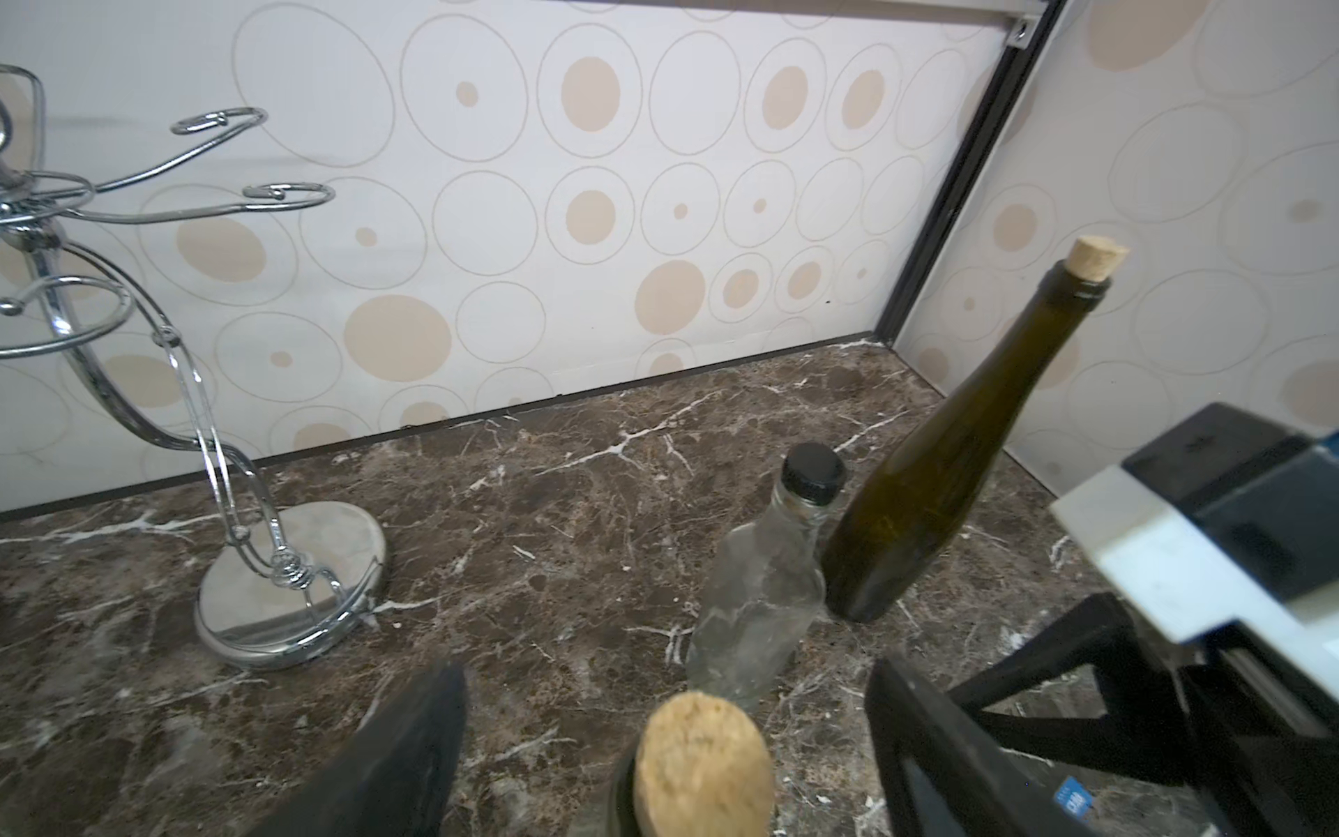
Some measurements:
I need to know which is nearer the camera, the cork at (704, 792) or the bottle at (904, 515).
It looks like the cork is nearer.

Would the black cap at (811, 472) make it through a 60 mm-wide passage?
yes

